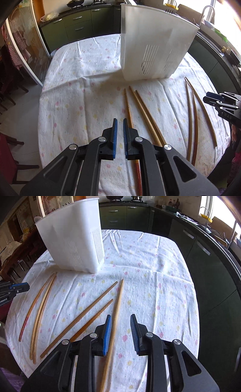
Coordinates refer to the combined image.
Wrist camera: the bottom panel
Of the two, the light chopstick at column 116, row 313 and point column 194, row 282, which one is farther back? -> point column 194, row 282
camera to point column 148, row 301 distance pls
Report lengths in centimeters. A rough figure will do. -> 17 centimeters
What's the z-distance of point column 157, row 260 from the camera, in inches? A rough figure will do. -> 9 inches
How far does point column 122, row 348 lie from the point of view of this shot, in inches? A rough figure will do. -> 5 inches
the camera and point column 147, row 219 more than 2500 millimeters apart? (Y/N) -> N
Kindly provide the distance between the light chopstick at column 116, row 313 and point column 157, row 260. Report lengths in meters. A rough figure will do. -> 0.18 meters
